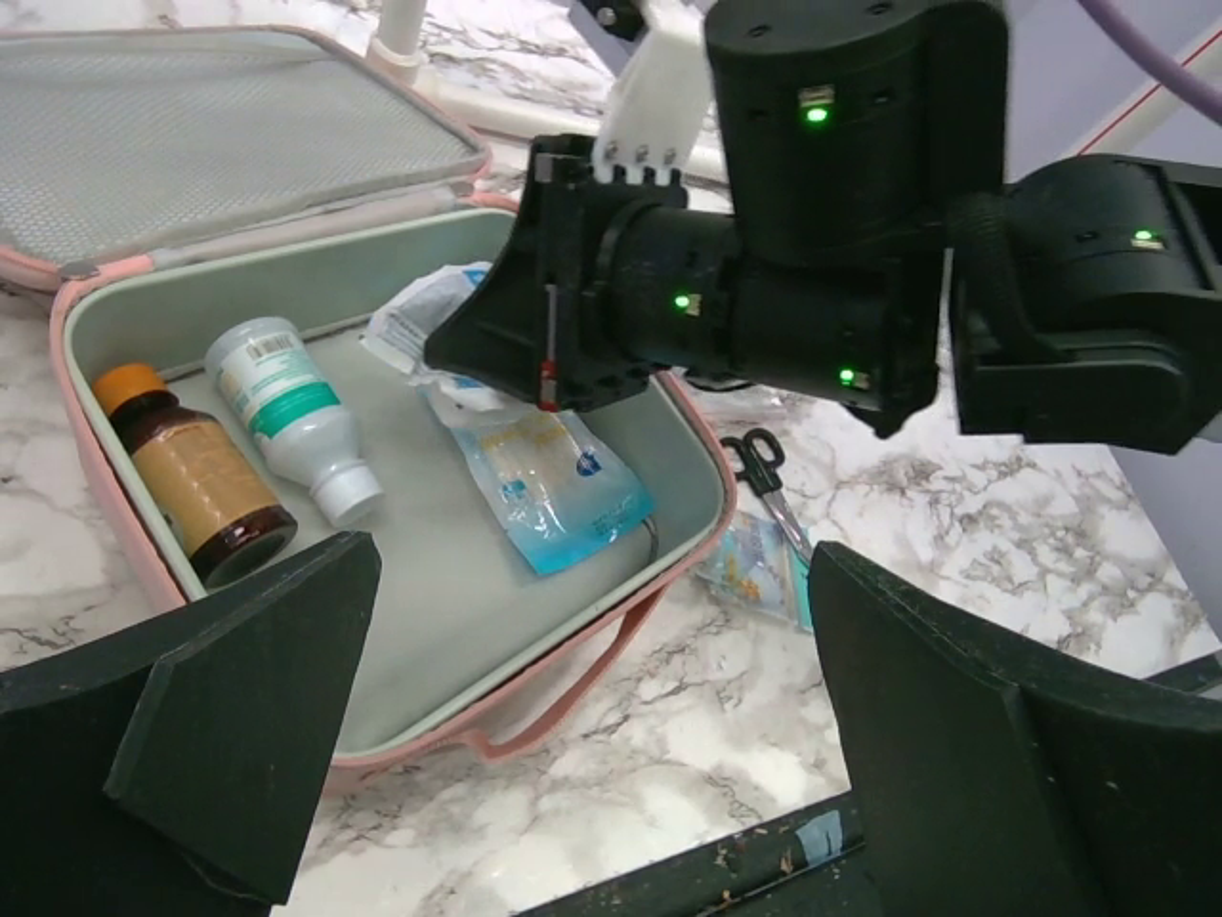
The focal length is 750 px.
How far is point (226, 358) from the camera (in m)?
0.339
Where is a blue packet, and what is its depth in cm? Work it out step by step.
Pixel: (566, 497)
Opposite edges: (493, 508), (601, 443)
Size in the image = √((601 − 493)² + (508 − 443)²) = 126 px
True size ≈ 7.4 cm
Depth = focal length × true size ÷ size in the image = 750 × 7.4 ÷ 126 = 44.0 cm
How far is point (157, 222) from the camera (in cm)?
32.4
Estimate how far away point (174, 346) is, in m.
0.340
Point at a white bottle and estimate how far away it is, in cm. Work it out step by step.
Pixel: (260, 367)
Opposite edges: (236, 327), (360, 516)
Size in the image = √((360 − 236)² + (516 − 327)²) = 226 px
True size ≈ 10.3 cm
Depth = focal length × true size ÷ size in the image = 750 × 10.3 ÷ 226 = 34.2 cm
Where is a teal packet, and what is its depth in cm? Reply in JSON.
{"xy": [753, 572], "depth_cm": 46.3}
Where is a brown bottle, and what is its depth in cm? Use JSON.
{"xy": [226, 516], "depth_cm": 30.2}
